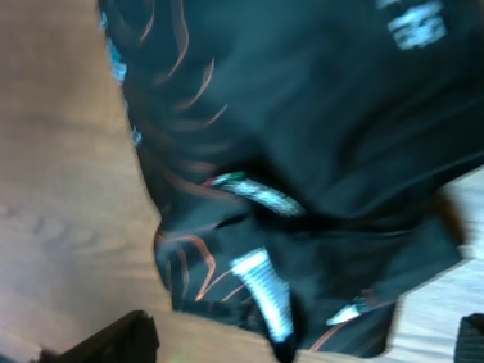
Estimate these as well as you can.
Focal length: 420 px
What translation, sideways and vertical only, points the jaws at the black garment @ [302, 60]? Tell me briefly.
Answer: Slide 0.001 meters left and 0.050 meters up.
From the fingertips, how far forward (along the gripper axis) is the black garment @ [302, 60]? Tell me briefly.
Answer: The black garment @ [302, 60]: 0.070 meters.
